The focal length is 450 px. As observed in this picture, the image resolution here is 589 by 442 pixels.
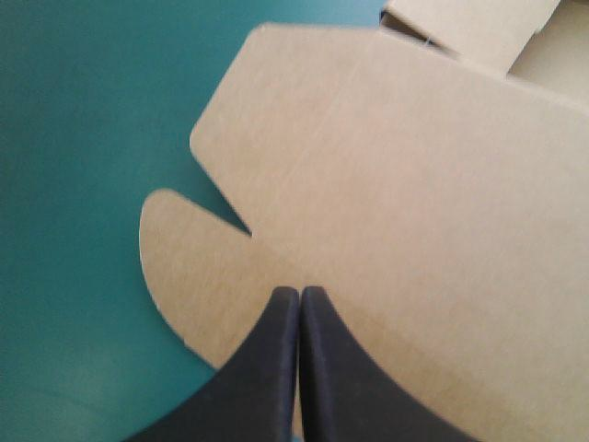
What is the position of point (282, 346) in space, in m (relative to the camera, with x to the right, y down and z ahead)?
(-0.002, 0.028, 0.088)

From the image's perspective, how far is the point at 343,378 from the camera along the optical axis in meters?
0.077

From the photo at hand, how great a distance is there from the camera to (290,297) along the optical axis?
0.109 metres

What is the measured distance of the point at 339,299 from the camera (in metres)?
0.200

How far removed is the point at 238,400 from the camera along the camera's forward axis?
0.229 feet

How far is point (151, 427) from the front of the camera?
0.203 ft

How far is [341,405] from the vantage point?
0.224ft

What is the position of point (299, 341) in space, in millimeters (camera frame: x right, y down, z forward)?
(1, 31, 101)

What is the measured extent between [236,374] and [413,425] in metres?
0.030

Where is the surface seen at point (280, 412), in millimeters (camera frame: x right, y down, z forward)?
(-2, 31, 66)

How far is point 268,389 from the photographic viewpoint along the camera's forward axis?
0.073 meters

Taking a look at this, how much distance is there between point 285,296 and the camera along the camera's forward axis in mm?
109

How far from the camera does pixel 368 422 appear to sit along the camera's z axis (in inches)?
2.51
